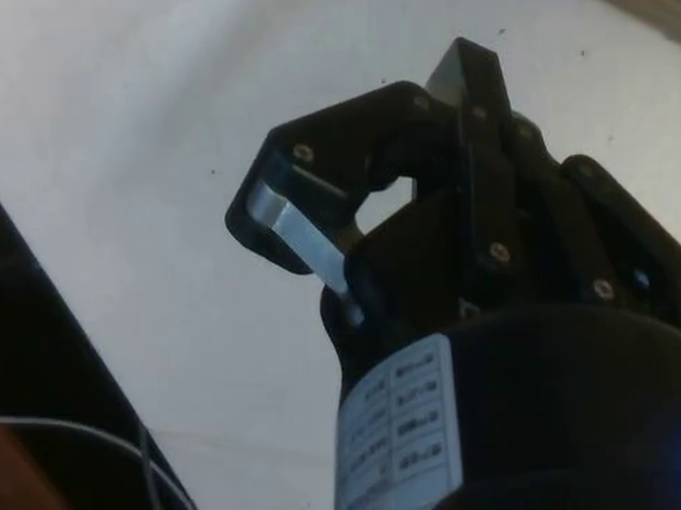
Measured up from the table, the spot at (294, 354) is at 0 mm.
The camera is 404 mm above the table.
